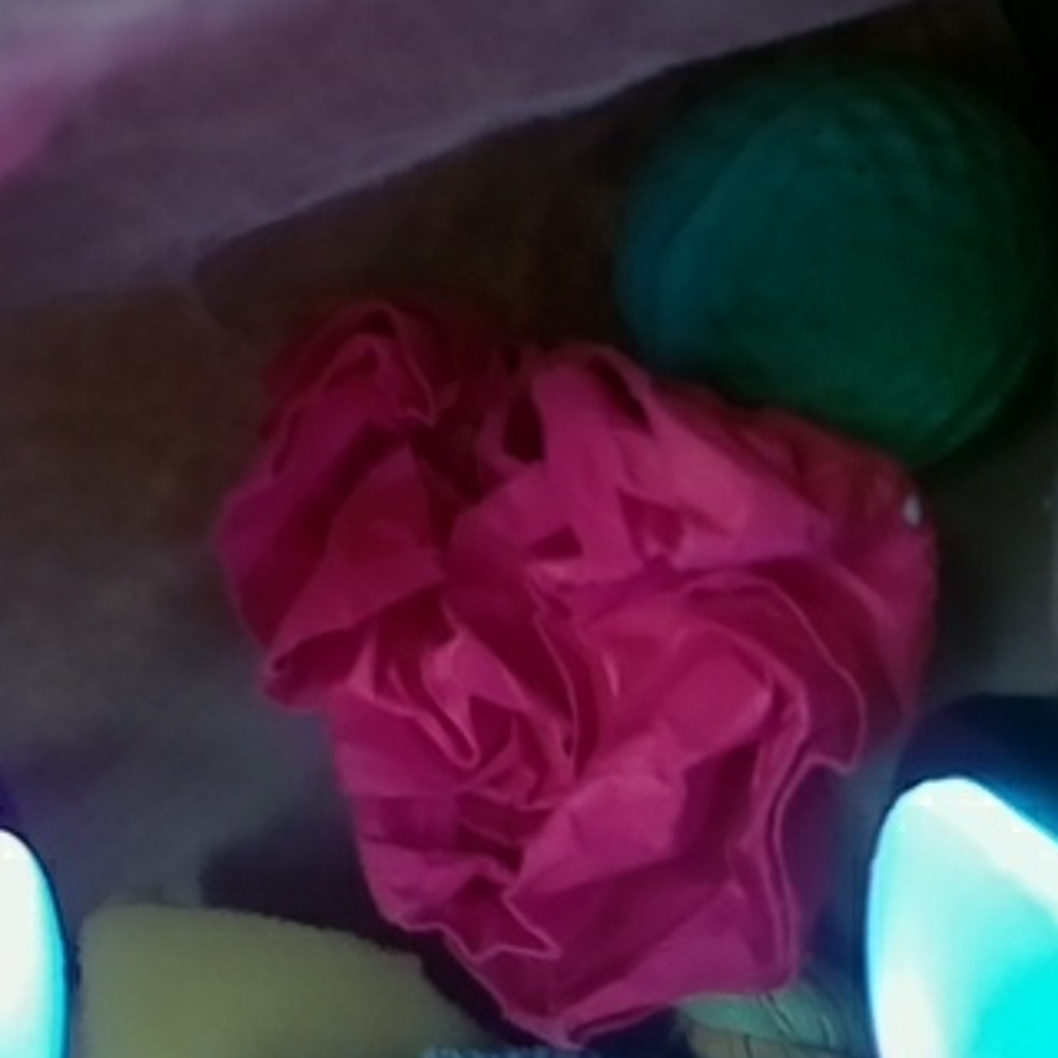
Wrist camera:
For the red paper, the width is five centimetres.
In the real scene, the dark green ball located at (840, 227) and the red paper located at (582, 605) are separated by four centimetres, point to point.
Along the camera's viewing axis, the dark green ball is nine centimetres out.
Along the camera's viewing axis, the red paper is eight centimetres out.
